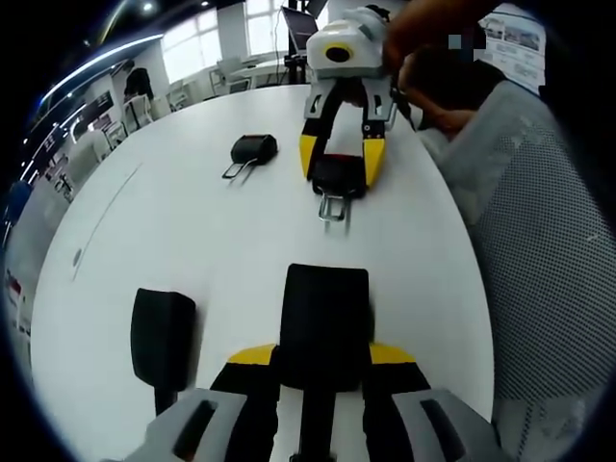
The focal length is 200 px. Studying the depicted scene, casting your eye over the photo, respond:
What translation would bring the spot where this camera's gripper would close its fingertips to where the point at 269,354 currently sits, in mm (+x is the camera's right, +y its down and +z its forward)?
(-27, -4, -26)

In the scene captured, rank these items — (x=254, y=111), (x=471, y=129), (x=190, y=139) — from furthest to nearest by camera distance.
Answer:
(x=254, y=111) > (x=190, y=139) > (x=471, y=129)

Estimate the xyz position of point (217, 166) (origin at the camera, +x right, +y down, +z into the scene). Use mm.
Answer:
(-140, -113, 247)

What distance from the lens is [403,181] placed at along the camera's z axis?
21.3cm

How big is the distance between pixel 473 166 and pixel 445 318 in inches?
7.79

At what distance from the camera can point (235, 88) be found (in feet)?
5.24

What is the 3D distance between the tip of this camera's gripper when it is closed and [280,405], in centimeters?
5.4

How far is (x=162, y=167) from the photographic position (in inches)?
10.70

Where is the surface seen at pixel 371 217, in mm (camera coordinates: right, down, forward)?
(51, -27, 183)

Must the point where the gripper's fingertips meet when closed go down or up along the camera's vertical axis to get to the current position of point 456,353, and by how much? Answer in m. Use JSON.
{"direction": "down", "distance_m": 0.023}

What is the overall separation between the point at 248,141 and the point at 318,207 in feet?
0.43

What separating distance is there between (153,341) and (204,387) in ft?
0.16

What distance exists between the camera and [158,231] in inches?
7.34

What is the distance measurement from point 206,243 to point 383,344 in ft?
0.57

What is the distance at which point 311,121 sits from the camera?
195 mm

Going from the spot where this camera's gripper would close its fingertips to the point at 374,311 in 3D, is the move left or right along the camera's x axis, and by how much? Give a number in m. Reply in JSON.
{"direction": "right", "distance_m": 0.038}

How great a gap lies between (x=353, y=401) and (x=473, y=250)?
17.3cm

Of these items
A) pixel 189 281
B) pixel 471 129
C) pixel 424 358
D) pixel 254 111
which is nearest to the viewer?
pixel 424 358

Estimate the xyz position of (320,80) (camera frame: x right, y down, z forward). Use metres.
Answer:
(0.005, -0.193, 0.180)

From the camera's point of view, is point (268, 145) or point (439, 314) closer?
point (439, 314)

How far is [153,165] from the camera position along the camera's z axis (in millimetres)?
287

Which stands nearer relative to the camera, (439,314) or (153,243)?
(439,314)

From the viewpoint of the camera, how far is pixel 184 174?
0.25 m

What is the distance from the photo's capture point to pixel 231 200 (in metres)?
0.20

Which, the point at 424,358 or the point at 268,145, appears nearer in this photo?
the point at 424,358

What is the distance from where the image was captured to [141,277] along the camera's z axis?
154mm

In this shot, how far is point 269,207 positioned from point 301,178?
0.05 m
